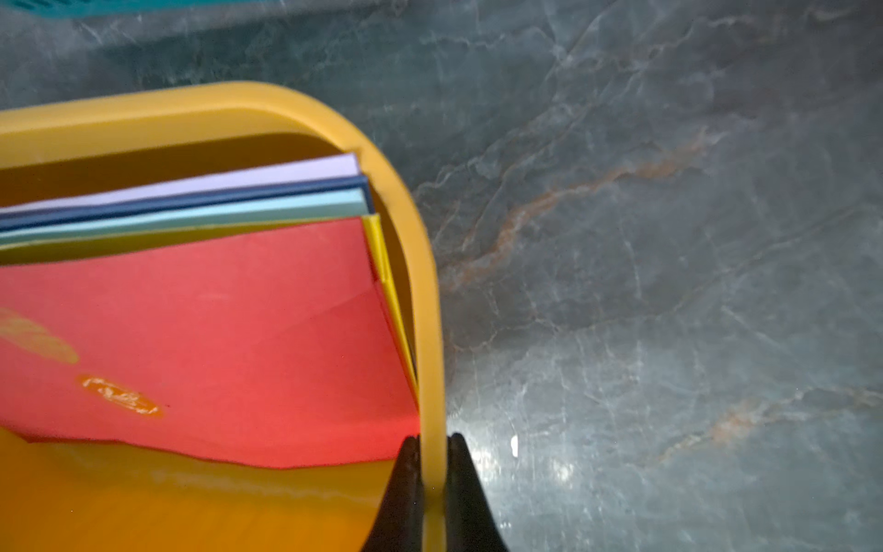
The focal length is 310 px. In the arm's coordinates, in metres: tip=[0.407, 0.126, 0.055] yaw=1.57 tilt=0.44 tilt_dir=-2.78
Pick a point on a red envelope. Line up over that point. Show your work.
Red envelope: pixel (219, 349)
Going straight down, the gripper lands at: (451, 389)
Gap right in the image ~ -0.069 m
Gap up in the image ~ 0.028 m
Image right, in the arm's axes = (cos(yaw), sin(yaw)) = (cos(1.57), sin(1.57)) = (0.001, 1.000)
Image up, in the arm's axes = (-sin(yaw), cos(yaw)) = (-1.000, 0.001)
Move = gap right * image right + gap up * image up = -0.069 * (0.001, 1.000) + 0.028 * (-1.000, 0.001) = (-0.028, -0.069) m
New position = tip + move = (0.407, 0.126) + (-0.028, -0.069) = (0.379, 0.057) m
Length of the move = sqrt((-0.028)**2 + (-0.069)**2) = 0.074 m
Lined up already (within 0.02 m)? 0.074 >= 0.02, so no
